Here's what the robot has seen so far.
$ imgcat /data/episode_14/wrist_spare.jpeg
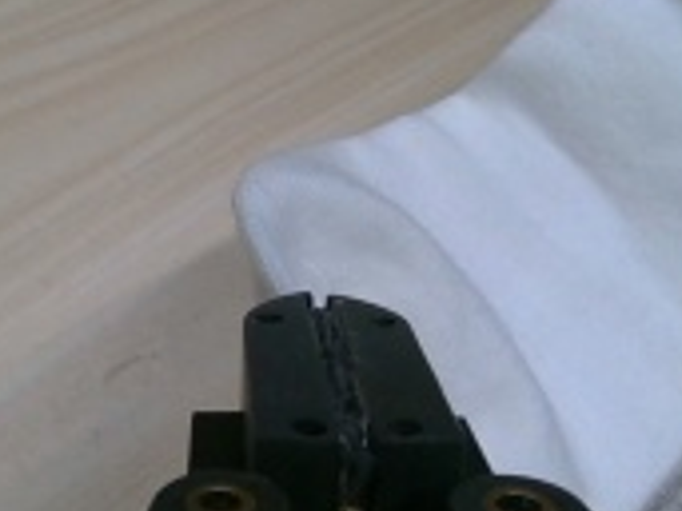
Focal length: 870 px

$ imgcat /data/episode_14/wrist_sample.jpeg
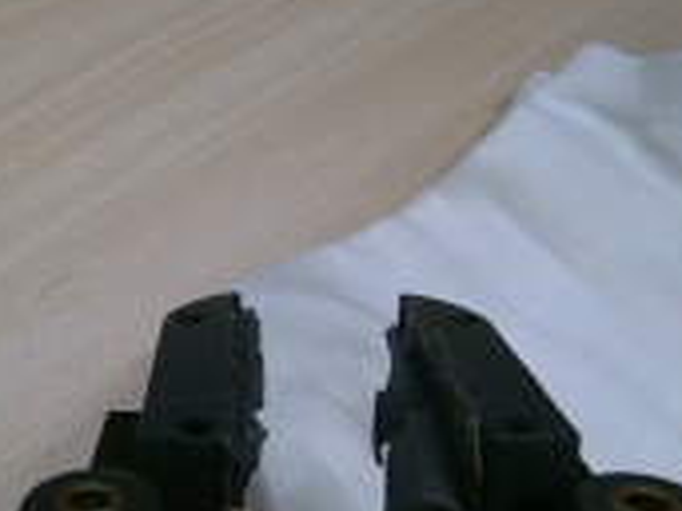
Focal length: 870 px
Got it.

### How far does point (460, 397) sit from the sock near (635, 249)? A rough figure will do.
13 cm.

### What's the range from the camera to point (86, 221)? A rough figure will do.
18 cm.

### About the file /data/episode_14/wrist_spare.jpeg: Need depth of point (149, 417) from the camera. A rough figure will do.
17 cm.

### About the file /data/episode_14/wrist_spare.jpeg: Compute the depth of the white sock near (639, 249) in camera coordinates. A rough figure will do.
18 cm.

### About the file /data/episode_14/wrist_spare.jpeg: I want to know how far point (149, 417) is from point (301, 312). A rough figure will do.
7 cm.

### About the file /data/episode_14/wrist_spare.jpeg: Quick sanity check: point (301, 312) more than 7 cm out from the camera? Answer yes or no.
Yes.

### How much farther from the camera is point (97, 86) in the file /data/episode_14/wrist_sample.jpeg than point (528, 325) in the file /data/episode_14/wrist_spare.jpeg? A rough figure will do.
5 cm.

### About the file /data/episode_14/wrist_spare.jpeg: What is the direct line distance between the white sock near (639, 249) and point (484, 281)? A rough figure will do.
4 cm.

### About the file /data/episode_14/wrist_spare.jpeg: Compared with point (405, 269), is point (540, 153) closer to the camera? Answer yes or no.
No.

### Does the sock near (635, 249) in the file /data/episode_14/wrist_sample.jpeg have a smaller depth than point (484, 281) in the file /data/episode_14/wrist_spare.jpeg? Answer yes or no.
No.

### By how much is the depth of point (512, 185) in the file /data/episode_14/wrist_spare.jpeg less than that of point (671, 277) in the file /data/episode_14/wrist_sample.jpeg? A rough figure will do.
3 cm.

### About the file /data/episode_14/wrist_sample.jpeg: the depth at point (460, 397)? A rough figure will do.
8 cm.

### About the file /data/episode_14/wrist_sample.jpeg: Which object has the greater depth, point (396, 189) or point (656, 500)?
Point (396, 189).

